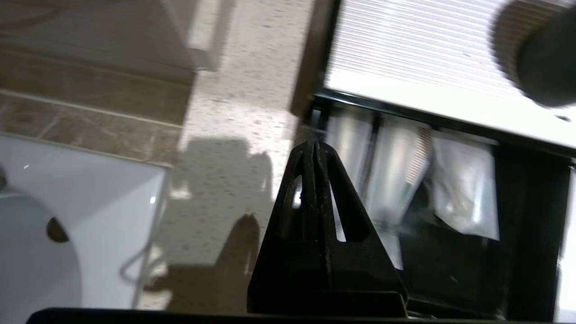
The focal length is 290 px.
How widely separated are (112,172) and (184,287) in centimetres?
33.1

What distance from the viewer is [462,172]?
232 mm

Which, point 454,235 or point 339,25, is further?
point 454,235

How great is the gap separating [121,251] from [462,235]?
46.6 cm

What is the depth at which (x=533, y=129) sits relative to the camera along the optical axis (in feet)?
0.671

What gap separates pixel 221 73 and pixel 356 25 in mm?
124

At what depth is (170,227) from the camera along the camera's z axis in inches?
9.65

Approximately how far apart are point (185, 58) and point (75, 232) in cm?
38.7

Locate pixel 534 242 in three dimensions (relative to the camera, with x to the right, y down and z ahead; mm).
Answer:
(202, 62, 236)

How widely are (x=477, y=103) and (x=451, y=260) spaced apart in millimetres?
142

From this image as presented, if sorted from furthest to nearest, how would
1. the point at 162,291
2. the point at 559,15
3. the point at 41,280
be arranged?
the point at 41,280
the point at 162,291
the point at 559,15

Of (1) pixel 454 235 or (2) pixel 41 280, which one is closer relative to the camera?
(1) pixel 454 235

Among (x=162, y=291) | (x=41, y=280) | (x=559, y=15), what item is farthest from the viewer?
(x=41, y=280)

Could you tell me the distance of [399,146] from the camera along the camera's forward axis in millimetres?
233

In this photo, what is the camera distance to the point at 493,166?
0.818 feet

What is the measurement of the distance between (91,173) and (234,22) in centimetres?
38.1

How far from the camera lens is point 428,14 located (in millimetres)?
211

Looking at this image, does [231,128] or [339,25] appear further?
[231,128]

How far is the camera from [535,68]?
0.191 meters

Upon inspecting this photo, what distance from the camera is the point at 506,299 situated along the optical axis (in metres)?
0.246

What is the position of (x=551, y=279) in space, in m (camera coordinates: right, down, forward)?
(0.201, 0.086, 0.221)

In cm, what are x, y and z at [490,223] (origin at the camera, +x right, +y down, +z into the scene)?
(16.7, 4.7, 23.8)

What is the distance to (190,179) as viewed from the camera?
0.251 m
